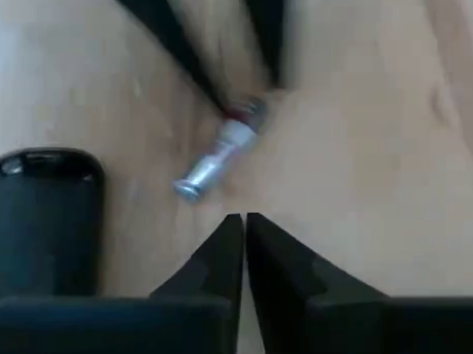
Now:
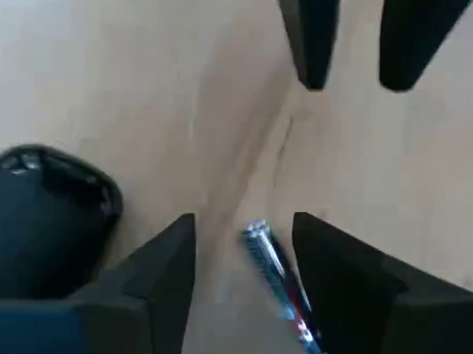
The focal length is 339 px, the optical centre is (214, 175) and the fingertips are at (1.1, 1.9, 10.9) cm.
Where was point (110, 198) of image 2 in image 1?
[90, 169]
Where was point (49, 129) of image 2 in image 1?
[18, 134]
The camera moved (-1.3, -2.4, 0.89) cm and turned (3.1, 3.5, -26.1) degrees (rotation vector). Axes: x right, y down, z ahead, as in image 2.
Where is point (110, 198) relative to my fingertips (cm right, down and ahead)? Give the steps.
In image 1: (90, 169)
Lens distortion: small
Without the rotation = (90, 169) rotated by (-3.1, -3.5, 26.1) degrees = (79, 127)
Disparity in y = 127 - 198 = -71 px
Pixels from centre = 127 - 175 = -48 px
Depth = (focal length · move down - pixels from centre · move ahead) / disparity = (339 · (-2.4) - (-48) · 0.89) / (-71) = (-813.6 - (-42.72)) / (-71) = -770.88 / (-71) = 10.9 cm
Right of the camera = (x - centre x) · depth / focal length = (110 - 214) · 10.9 / 339 = -3.3 cm
Down from the camera = (y - centre y) · depth / focal length = (198 - 175) · 10.9 / 339 = 0.7 cm
From the fingertips = (right, down, depth) - fingertips = (-3.3, 0.7, 10.9) - (1.1, 1.9, 10.9) = (-4.4, -1.2, 0.0) cm
Would the fingertips close on that exact spot? maybe
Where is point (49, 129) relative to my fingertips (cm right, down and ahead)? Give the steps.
In image 1: (18, 134)
Lens distortion: small
Without the rotation = (18, 134) rotated by (-3.1, -3.5, 26.1) degrees = (28, 62)
Disparity in y = 62 - 129 = -67 px
Pixels from centre = 62 - 175 = -113 px
Depth = (focal length · move down - pixels from centre · move ahead) / disparity = (339 · (-2.4) - (-113) · 0.89) / (-67) = (-813.6 - (-100.57)) / (-67) = -713.03 / (-67) = 10.6 cm
Right of the camera = (x - centre x) · depth / focal length = (49 - 214) · 10.6 / 339 = -5.2 cm
Down from the camera = (y - centre y) · depth / focal length = (129 - 175) · 10.6 / 339 = -1.4 cm
From the fingertips = (right, down, depth) - fingertips = (-5.2, -1.4, 10.6) - (1.1, 1.9, 10.9) = (-6.3, -3.3, -0.3) cm
Would the fingertips close on that exact spot? no
